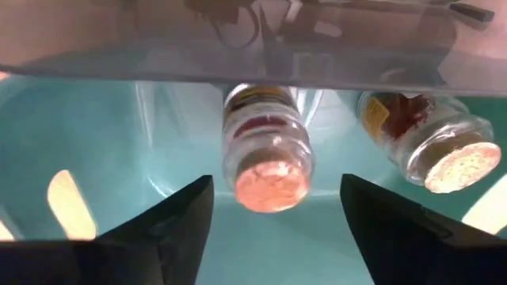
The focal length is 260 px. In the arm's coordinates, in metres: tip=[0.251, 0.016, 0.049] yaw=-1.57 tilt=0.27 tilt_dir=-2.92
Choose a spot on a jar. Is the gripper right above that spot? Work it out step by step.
Jar: pixel (268, 155)
Where the gripper would land: (278, 186)
Error right in the picture: about -0.007 m
Error up in the picture: about 0.023 m
Picture right, in the arm's axes = (cos(yaw), sin(yaw)) = (cos(-1.57), sin(-1.57)) = (0.001, -1.000)
Picture up, in the arm's axes = (-sin(yaw), cos(yaw)) = (1.000, 0.001)
Move = error right * picture right + error up * picture up = -0.007 * (0.001, -1.000) + 0.023 * (1.000, 0.001) = (0.023, 0.007) m
Goal = tip + move = (0.251, 0.016) + (0.023, 0.007) = (0.274, 0.023) m
Length of the move = sqrt(0.023^2 + 0.007^2) = 0.024 m
Lined up (within 0.02 m)? 0.024 >= 0.02, so no
